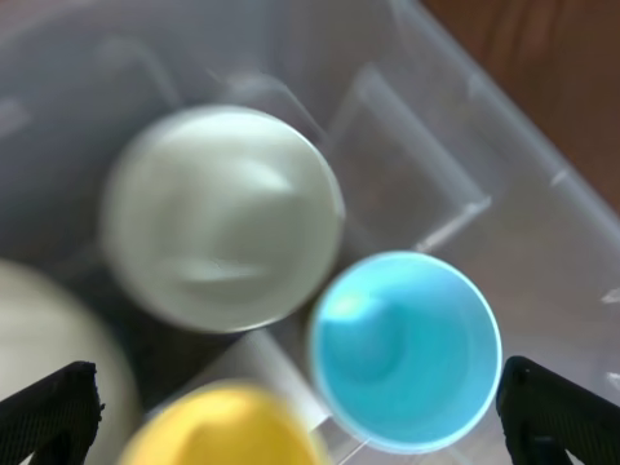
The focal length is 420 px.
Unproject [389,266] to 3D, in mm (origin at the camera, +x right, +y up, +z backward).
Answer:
(33, -14, -175)

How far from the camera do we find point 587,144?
1.091 ft

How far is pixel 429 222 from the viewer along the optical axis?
30.3 centimetres

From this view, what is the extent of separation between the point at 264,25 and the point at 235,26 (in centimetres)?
1.8

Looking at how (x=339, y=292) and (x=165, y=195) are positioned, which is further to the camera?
(x=165, y=195)

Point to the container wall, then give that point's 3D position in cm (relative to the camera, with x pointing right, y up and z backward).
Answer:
(519, 168), at (15.7, 4.8, -32.2)

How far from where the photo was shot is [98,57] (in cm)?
21.2

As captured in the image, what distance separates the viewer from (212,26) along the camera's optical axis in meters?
0.249

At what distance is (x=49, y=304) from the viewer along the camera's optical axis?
169mm

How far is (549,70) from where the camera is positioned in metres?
0.346

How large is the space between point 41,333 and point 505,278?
28.1cm

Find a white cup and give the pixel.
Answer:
[222, 212]

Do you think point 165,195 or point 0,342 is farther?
point 165,195

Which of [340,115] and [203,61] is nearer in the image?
[203,61]

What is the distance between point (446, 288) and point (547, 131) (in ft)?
0.736

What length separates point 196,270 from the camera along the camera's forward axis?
0.221 metres

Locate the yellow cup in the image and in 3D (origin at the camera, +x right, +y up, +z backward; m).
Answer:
(222, 433), at (-0.031, -0.070, -0.145)

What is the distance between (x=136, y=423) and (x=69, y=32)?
0.584 feet

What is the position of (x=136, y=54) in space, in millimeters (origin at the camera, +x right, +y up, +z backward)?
(-97, 99, -227)

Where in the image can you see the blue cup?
(403, 349)

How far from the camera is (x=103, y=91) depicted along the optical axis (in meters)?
0.234
